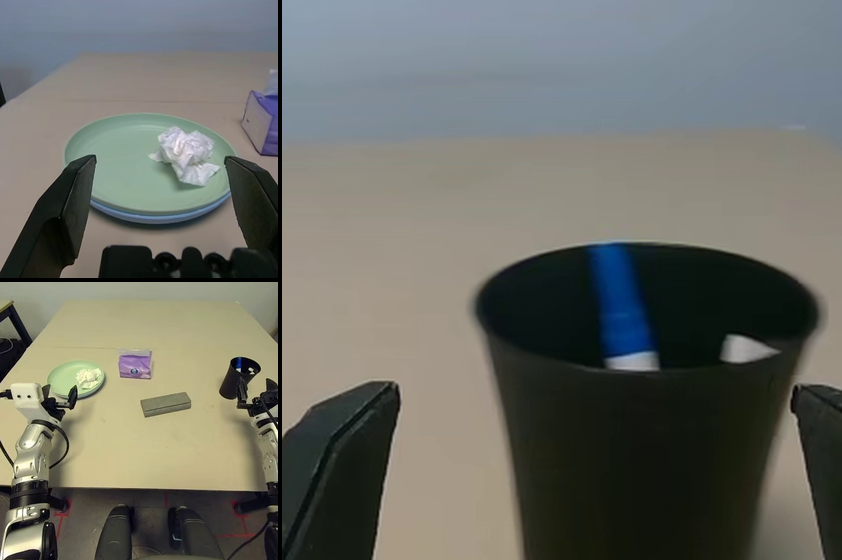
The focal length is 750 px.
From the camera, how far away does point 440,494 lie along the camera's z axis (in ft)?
0.963

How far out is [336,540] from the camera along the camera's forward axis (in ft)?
0.305

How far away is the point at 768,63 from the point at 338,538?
4.620 ft

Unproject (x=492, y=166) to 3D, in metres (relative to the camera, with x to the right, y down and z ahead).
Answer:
(-0.080, -0.129, 0.873)

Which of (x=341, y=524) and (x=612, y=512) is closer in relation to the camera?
(x=341, y=524)

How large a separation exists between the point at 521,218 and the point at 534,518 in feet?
1.618

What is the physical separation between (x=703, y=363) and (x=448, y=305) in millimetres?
289

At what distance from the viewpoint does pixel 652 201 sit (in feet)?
2.345

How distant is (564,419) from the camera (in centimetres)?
16.0

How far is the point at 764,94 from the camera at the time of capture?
4.600 ft

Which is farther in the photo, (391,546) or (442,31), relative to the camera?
(442,31)

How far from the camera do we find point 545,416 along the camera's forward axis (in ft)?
0.537

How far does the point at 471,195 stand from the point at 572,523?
594mm

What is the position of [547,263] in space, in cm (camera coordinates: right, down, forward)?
(-0.4, -0.4, 21.3)

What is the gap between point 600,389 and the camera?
6.02 inches

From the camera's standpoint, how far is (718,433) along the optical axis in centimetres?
16.3

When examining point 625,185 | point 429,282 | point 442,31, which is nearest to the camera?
point 429,282

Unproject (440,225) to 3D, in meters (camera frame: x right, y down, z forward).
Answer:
(-0.105, -0.047, 0.652)

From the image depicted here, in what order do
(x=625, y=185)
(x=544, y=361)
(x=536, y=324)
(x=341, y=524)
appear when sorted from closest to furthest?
(x=341, y=524) → (x=544, y=361) → (x=536, y=324) → (x=625, y=185)

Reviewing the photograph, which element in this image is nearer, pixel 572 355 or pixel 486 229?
pixel 572 355

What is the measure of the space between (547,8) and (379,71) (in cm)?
30.6

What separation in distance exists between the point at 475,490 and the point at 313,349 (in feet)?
0.564

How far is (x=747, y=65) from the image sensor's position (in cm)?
137.8
